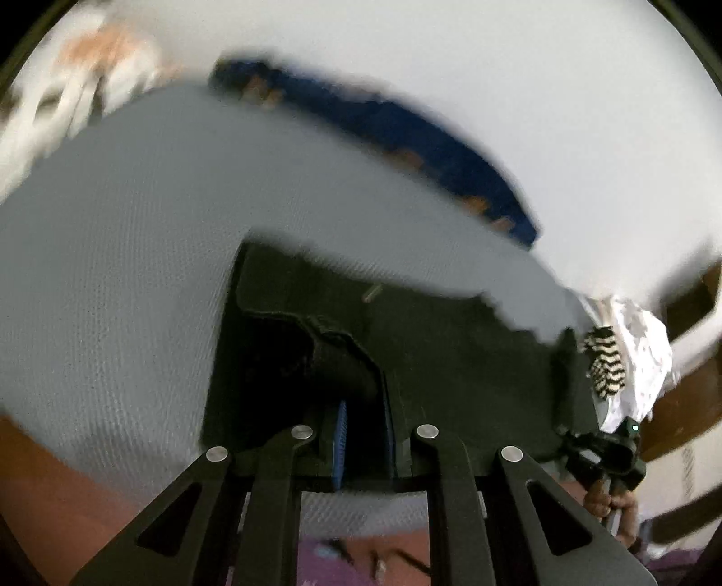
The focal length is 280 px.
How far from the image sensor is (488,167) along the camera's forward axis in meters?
0.52

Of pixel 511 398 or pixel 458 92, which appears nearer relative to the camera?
pixel 511 398

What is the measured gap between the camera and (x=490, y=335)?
323 mm

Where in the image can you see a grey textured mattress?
(113, 293)

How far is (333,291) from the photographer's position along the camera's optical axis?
22.7 cm

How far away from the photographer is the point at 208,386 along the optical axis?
171 millimetres

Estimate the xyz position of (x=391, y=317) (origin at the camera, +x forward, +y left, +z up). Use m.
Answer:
(0.252, -0.026, -0.010)

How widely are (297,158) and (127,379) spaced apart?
353 mm

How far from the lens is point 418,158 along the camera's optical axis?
1.574ft

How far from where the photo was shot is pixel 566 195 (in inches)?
23.21

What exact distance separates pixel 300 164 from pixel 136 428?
0.37 metres

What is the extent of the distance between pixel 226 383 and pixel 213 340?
3.6 cm

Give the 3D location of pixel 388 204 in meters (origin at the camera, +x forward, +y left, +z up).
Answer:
(0.412, -0.041, 0.158)

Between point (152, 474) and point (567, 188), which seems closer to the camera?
point (152, 474)

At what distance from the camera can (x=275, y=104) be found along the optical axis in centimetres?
40.9

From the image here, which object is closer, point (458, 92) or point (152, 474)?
point (152, 474)

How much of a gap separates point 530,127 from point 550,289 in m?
0.46

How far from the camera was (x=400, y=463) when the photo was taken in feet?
0.22
